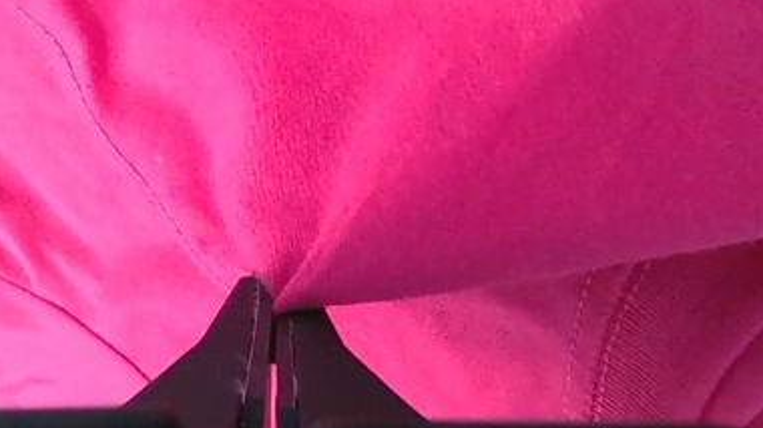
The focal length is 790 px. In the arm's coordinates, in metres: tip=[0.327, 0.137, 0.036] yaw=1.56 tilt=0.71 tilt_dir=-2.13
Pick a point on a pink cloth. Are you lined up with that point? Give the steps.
Pink cloth: at (509, 41)
Going straight down, the gripper lands at: (330, 253)
Gap right in the image ≈ 0.032 m
Gap up in the image ≈ 0.052 m
Image right, in the arm's axes = (cos(yaw), sin(yaw)) = (cos(1.56), sin(1.56)) = (0.011, 1.000)
Image up, in the arm's axes = (-sin(yaw), cos(yaw)) = (-1.000, 0.011)
Move = gap right × image right + gap up × image up = 0.032 × (0.011, 1.000) + 0.052 × (-1.000, 0.011) = (-0.052, 0.033) m
New position = tip + move = (0.327, 0.137) + (-0.052, 0.033) = (0.275, 0.170) m
Length of the move = √((-0.052)² + 0.033²) = 0.062 m
Lined up (within 0.02 m)? 0.062 ≥ 0.02, so no
